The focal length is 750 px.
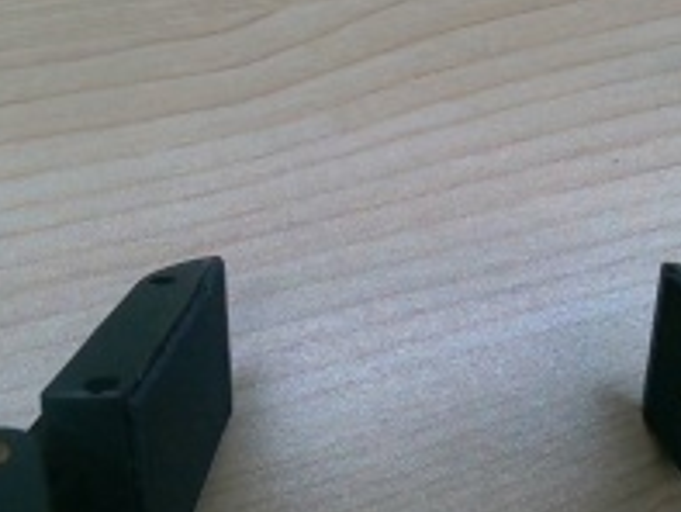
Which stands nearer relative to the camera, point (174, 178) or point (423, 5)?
point (174, 178)

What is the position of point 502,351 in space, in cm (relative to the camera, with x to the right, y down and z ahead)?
(2.5, 1.5, 11.4)

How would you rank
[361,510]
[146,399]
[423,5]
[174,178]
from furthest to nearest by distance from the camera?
[423,5]
[174,178]
[361,510]
[146,399]

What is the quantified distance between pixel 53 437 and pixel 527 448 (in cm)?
6.7

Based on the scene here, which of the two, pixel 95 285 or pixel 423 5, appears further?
pixel 423 5

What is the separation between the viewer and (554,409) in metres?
0.109

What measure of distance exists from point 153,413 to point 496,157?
8.4 centimetres

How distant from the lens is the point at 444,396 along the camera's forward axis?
0.110m

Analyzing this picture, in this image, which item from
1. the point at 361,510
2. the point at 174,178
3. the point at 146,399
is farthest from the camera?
the point at 174,178

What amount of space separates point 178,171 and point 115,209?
1.2 cm

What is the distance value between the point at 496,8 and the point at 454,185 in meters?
0.045

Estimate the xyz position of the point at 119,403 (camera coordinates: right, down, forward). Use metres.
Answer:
(-0.019, 0.013, 0.065)

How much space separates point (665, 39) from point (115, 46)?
0.107 m

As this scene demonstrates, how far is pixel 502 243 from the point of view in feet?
0.405

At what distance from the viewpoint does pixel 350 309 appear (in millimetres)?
118

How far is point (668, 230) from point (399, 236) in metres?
0.046

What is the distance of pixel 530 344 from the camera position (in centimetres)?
11.4

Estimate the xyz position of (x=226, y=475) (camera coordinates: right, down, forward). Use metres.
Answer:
(-0.016, 0.031, 0.105)

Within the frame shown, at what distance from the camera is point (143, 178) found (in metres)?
0.131

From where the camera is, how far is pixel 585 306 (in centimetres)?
11.7

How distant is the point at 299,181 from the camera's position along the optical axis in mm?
130

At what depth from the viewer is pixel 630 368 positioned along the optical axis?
0.112 metres

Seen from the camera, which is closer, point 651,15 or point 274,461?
point 274,461
